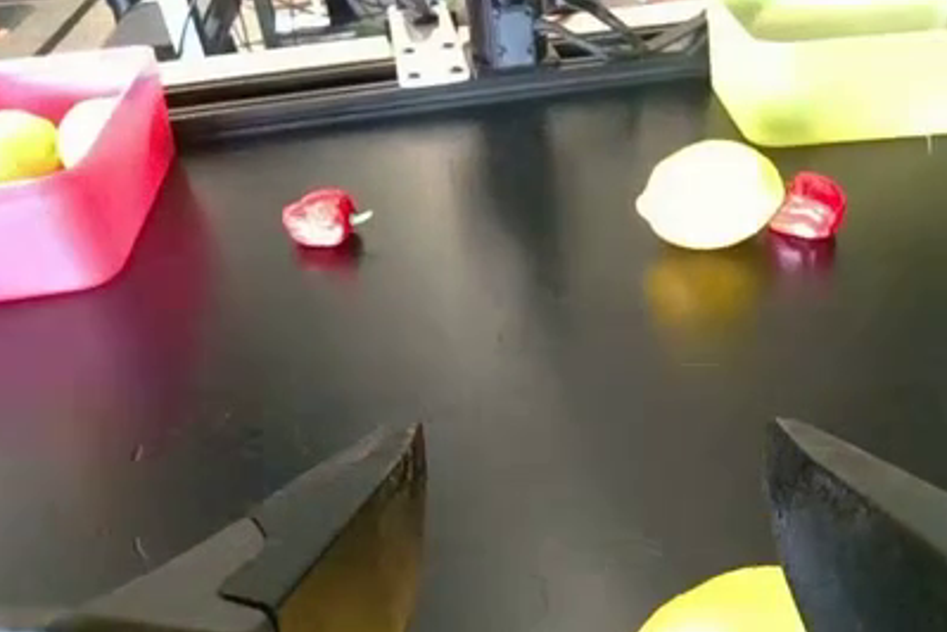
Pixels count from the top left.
Question: to line up with the red pepper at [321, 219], should the gripper go left or right?
Answer: Left

Question: I need the yellow fruit at [710, 200] at the red pepper. Do I move it left or right in the picture?
Answer: Left

